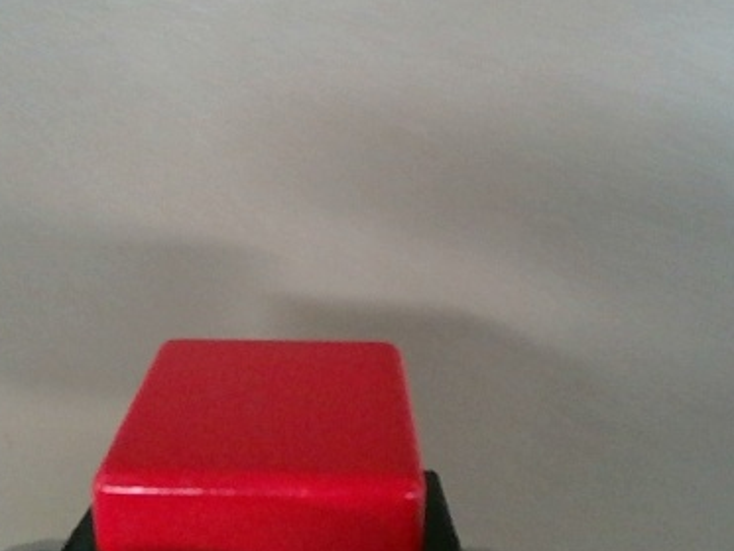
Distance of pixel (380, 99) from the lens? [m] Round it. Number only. 0.20
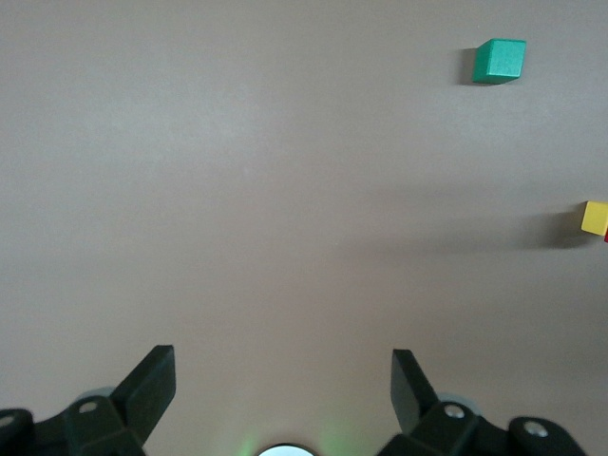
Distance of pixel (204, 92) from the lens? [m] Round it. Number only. 0.57
